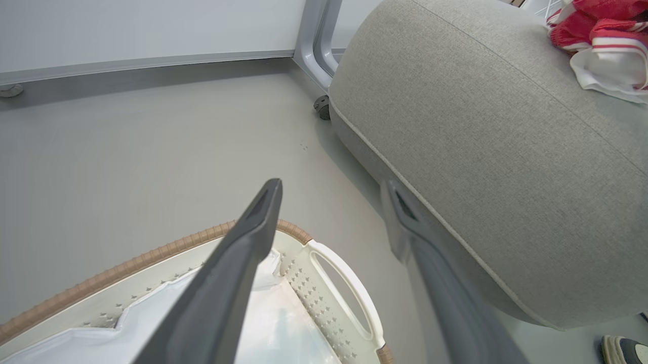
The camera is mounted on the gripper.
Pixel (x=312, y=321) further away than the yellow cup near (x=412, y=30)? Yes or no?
Not visible
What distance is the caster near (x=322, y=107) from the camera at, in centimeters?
62.2 cm
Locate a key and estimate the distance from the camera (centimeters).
Not found
